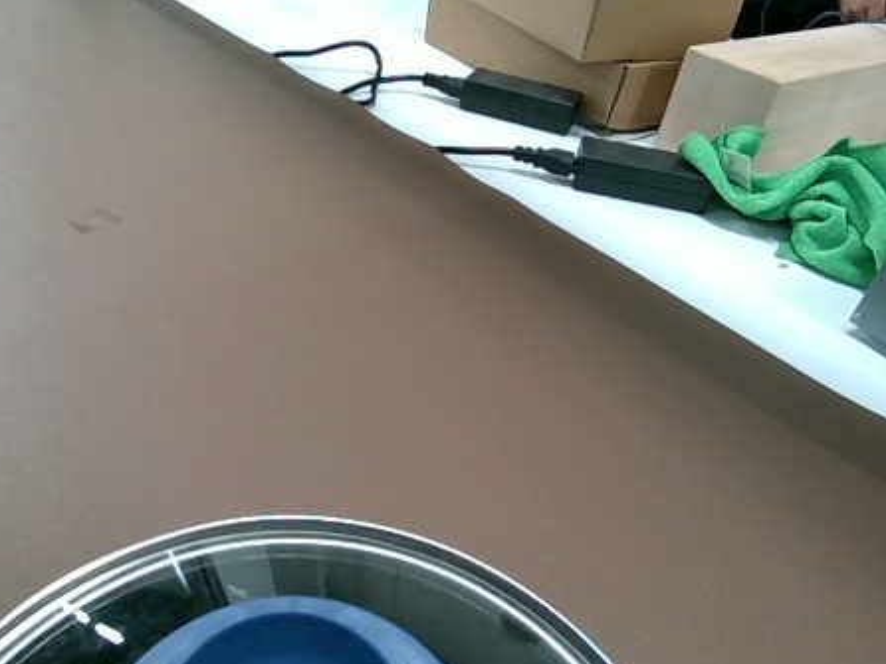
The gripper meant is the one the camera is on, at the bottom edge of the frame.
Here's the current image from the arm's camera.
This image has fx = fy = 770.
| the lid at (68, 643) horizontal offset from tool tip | left: 6 centimeters |
